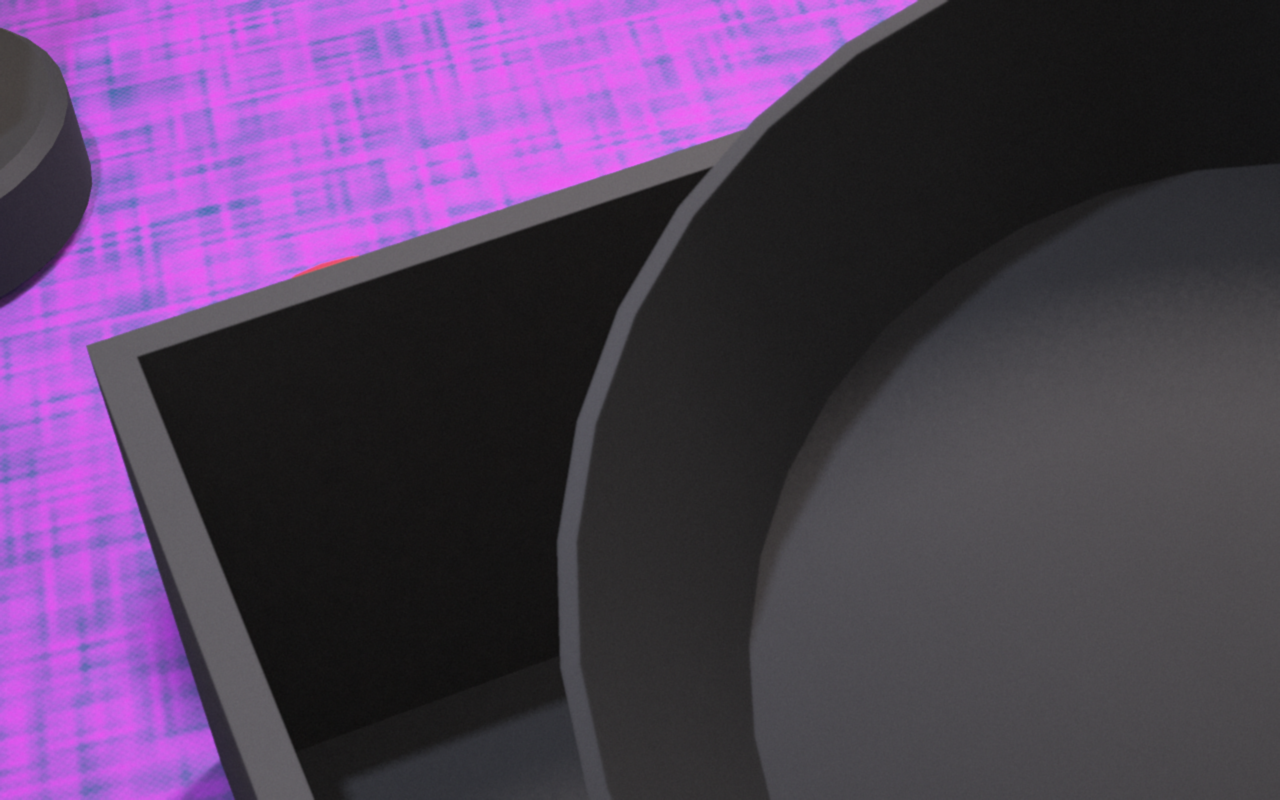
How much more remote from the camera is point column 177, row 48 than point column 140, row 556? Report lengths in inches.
6
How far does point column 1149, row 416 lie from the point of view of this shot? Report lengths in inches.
19
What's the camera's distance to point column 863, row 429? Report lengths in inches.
19
